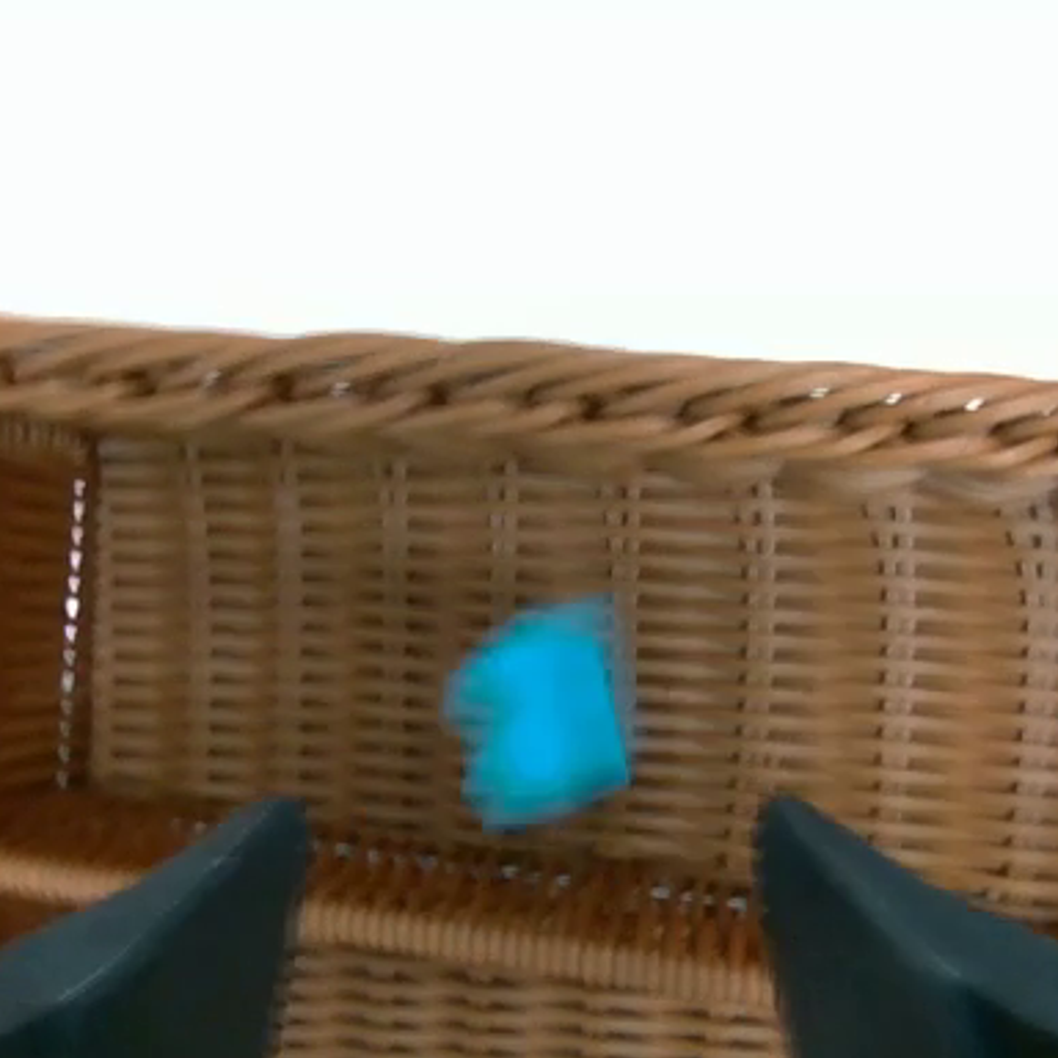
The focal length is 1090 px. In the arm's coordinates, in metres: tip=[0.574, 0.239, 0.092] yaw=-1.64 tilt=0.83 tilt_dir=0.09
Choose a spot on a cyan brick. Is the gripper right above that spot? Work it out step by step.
Cyan brick: at (541, 712)
Spot straight below the gripper: (588, 754)
Offset right in the image ≈ -0.009 m
Offset up in the image ≈ 0.008 m
Image right, in the arm's axes = (cos(yaw), sin(yaw)) = (cos(-1.64), sin(-1.64)) = (-0.069, -0.998)
Image up, in the arm's axes = (-sin(yaw), cos(yaw)) = (0.998, -0.069)
Move = offset right × image right + offset up × image up = -0.009 × (-0.069, -0.998) + 0.008 × (0.998, -0.069) = (0.009, 0.008) m
New position = tip + move = (0.574, 0.239) + (0.009, 0.008) = (0.583, 0.247) m
Distance to move = √(0.009² + 0.008²) = 0.012 m
Lined up (within 0.02 m)? 0.012 < 0.02, so yes
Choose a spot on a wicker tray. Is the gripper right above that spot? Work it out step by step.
Wicker tray: at (555, 400)
Spot straight below the gripper: (588, 754)
Offset right in the image ≈ -0.001 m
Offset up in the image ≈ 0.064 m
Image right, in the arm's axes = (cos(yaw), sin(yaw)) = (cos(-1.64), sin(-1.64)) = (-0.069, -0.998)
Image up, in the arm's axes = (-sin(yaw), cos(yaw)) = (0.998, -0.069)
Move = offset right × image right + offset up × image up = -0.001 × (-0.069, -0.998) + 0.064 × (0.998, -0.069) = (0.064, -0.003) m
New position = tip + move = (0.574, 0.239) + (0.064, -0.003) = (0.638, 0.236) m
Distance to move = √(0.064² + (-0.003)²) = 0.064 m
Lined up (within 0.02 m)? 0.064 ≥ 0.02, so no
